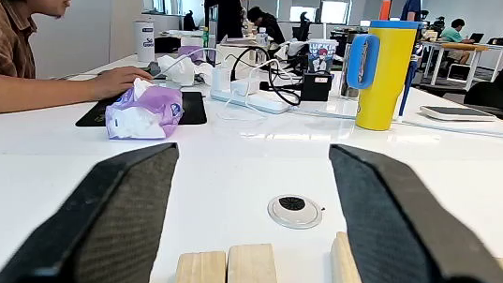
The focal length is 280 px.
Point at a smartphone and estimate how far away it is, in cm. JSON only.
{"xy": [445, 113], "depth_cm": 65.4}
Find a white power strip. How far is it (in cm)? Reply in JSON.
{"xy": [264, 101], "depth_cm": 66.6}
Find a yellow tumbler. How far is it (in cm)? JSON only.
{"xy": [389, 40], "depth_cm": 51.9}
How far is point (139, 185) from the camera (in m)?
0.071
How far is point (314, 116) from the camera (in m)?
0.650
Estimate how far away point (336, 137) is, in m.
0.533
